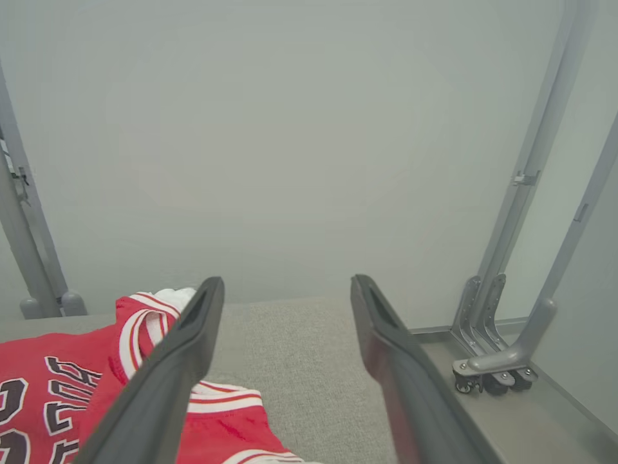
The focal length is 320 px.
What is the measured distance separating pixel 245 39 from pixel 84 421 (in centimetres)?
55.5

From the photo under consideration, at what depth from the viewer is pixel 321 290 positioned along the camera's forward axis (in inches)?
29.67

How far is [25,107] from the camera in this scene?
48.6 cm

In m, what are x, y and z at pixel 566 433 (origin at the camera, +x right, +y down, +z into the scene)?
(0.572, 0.444, 0.688)

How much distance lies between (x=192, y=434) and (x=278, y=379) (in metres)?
0.10

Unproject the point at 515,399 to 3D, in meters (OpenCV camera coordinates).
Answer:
(0.502, 0.407, 0.767)

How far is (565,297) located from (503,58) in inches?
19.63

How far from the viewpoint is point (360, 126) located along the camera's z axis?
0.63 m

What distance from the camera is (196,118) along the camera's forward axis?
21.84 inches

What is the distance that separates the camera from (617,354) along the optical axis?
59.2 cm

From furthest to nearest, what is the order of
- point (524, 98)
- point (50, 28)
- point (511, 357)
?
point (511, 357), point (524, 98), point (50, 28)

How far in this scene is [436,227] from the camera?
755 mm

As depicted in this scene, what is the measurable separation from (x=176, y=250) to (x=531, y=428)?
2.845ft

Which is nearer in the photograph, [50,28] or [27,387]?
[27,387]

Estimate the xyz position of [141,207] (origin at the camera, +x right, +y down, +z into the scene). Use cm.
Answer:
(-31.9, -4.8, 58.9)

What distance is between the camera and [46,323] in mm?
364

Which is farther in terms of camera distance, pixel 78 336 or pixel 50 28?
pixel 50 28

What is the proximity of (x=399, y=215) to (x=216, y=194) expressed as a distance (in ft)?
1.29

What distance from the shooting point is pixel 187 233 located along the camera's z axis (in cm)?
62.9

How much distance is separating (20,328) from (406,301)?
0.77 metres

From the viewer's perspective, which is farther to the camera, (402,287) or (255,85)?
(402,287)

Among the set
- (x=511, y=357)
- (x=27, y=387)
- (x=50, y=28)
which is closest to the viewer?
(x=27, y=387)

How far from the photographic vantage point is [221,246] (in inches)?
25.84
